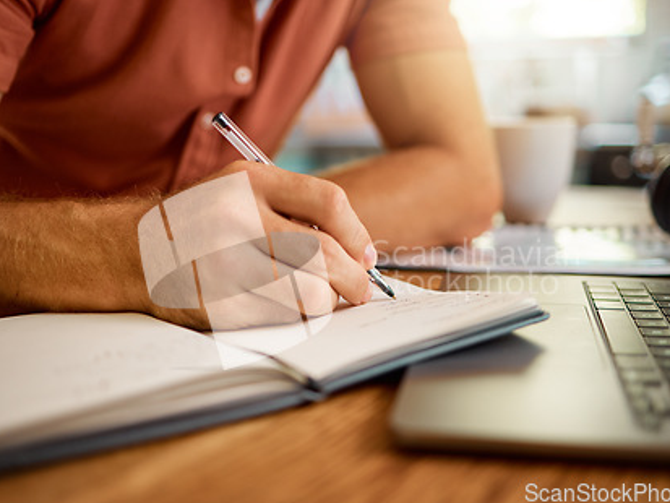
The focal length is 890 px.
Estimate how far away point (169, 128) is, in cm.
69.1
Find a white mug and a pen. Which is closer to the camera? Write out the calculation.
White mug: at (534, 164), depth ~ 77.6 cm
Pen: at (265, 159), depth ~ 46.1 cm
Compare the depths: 46.1 < 77.6
Closer: pen
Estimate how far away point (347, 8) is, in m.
0.755
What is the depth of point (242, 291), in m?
0.399
